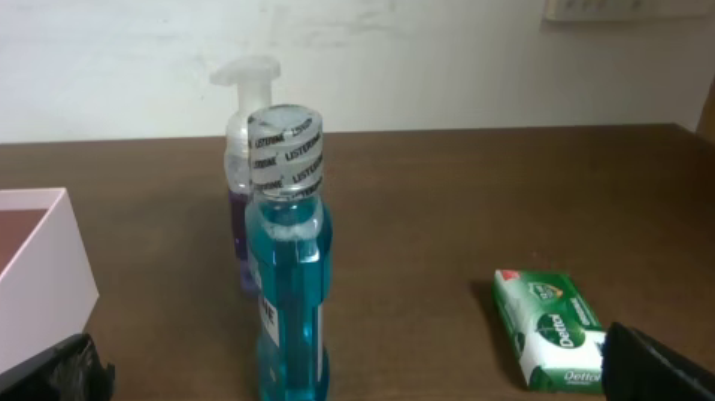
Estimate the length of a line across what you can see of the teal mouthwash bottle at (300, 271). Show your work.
Actual size ≈ 3.4 cm
Opposite edges: (253, 275), (330, 269)
Size in the image = √((330 - 253)² + (275 - 269)²) = 77 px
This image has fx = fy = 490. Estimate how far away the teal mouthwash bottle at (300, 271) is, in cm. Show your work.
Distance = focal length × actual size / size in the image = 490 × 3.4 / 77 = 21.6 cm
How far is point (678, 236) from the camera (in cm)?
43.8
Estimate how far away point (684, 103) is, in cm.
68.7
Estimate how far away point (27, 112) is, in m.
0.59
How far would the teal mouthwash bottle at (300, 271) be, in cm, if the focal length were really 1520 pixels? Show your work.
Distance = focal length × actual size / size in the image = 1520 × 3.4 / 77 = 67.1 cm
